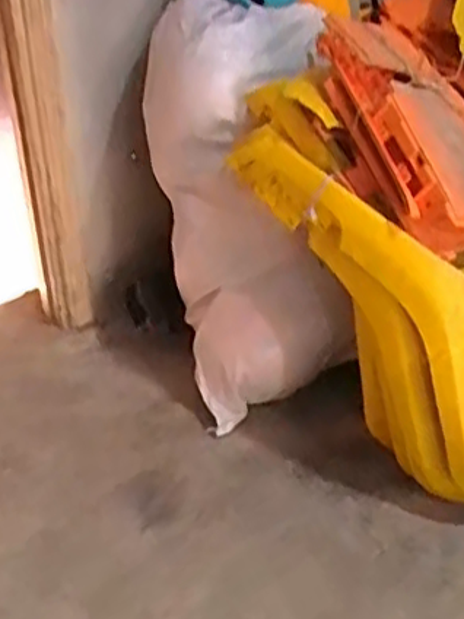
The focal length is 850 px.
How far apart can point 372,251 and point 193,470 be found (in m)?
0.47

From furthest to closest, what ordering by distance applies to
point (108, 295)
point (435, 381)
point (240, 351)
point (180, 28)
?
1. point (108, 295)
2. point (180, 28)
3. point (240, 351)
4. point (435, 381)

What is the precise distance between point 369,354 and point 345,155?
0.33m

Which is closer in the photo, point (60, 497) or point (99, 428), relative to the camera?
point (60, 497)

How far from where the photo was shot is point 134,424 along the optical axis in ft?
5.52

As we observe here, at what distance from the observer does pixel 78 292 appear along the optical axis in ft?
6.64

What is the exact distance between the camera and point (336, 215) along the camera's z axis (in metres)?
1.33

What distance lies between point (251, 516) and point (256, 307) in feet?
1.36

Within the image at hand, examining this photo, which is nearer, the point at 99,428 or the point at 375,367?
the point at 375,367

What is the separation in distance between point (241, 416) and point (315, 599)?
458 mm

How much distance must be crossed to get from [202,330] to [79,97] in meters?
0.93

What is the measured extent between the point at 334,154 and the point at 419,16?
744mm

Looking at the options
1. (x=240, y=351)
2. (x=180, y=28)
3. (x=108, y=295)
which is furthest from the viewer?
(x=108, y=295)

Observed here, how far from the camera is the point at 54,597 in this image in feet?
3.98

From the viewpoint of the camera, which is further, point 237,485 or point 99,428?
point 99,428

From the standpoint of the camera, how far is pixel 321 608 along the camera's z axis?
116.8cm

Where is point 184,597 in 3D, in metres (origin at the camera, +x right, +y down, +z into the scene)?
(-0.067, 0.411, 1.212)

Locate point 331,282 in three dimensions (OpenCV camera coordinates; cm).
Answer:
(17.4, -4.7, 147.7)

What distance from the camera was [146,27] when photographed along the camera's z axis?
7.193 ft

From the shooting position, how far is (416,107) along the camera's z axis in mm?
1287

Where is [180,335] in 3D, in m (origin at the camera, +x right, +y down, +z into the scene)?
(-0.106, 0.053, 1.767)

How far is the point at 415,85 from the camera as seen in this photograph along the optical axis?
4.490 ft

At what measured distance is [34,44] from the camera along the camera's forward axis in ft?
7.15
